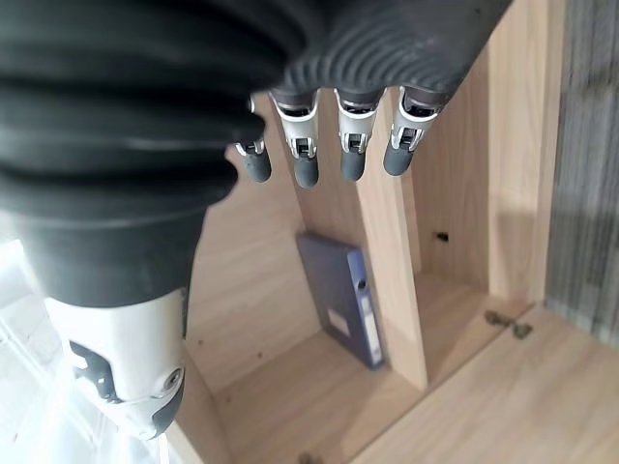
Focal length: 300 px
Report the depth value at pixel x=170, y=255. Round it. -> 6 cm
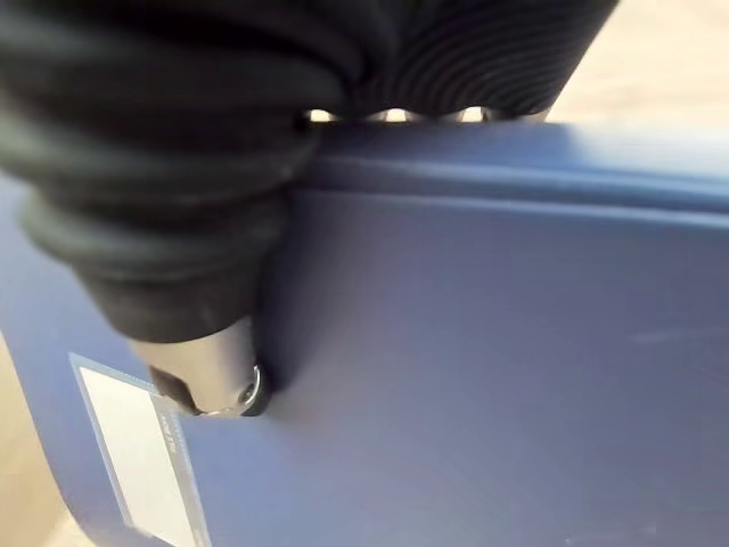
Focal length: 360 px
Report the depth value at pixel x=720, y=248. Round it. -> 6 cm
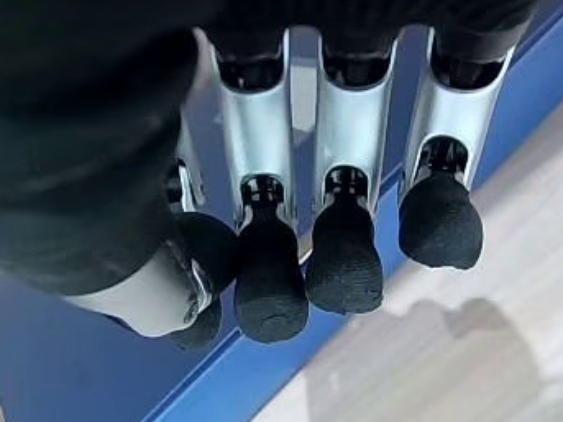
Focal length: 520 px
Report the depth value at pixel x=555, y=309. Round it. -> 21 cm
